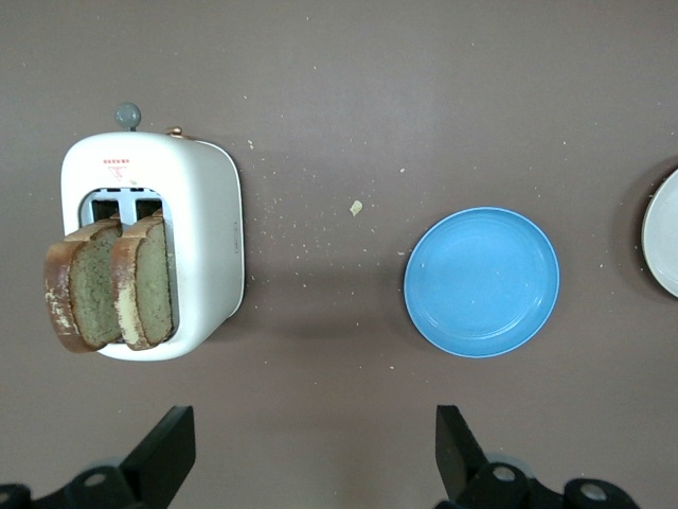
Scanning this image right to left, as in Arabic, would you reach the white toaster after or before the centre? after
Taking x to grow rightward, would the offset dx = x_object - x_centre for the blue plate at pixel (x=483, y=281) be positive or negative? positive
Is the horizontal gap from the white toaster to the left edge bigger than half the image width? no
